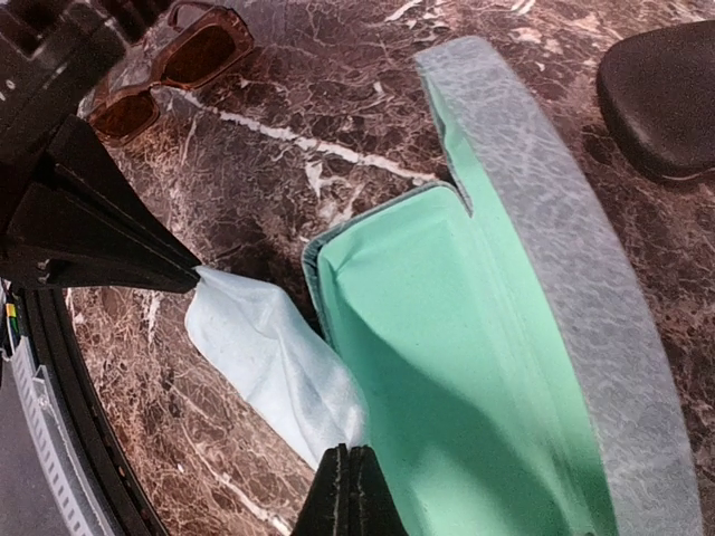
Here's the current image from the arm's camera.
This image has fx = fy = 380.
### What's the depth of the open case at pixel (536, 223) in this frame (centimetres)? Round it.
approx. 6 centimetres

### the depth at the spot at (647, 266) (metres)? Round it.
approx. 0.12 metres

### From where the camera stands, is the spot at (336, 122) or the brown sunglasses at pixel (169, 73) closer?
the spot at (336, 122)

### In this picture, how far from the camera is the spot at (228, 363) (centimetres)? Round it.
approx. 16 centimetres

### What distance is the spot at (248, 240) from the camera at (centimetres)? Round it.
approx. 19 centimetres

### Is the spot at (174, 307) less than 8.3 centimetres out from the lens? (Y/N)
N

